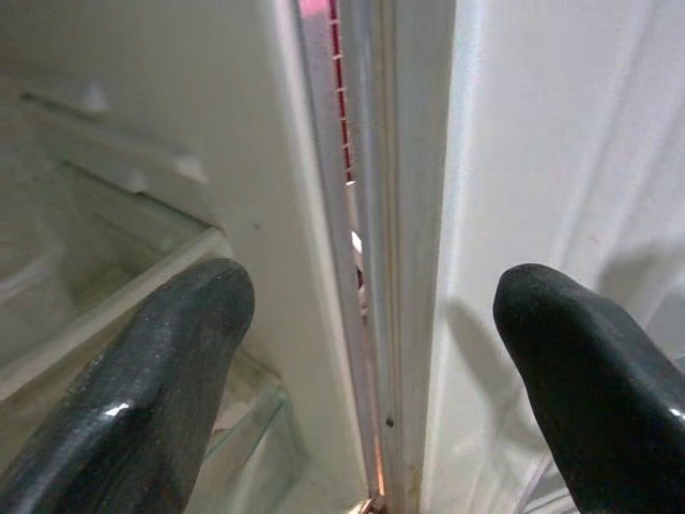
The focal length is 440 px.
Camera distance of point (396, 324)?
263 millimetres
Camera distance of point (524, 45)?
126 millimetres
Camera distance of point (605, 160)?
129 millimetres
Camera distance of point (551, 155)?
138 millimetres
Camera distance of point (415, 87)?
154 millimetres
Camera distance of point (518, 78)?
132 millimetres
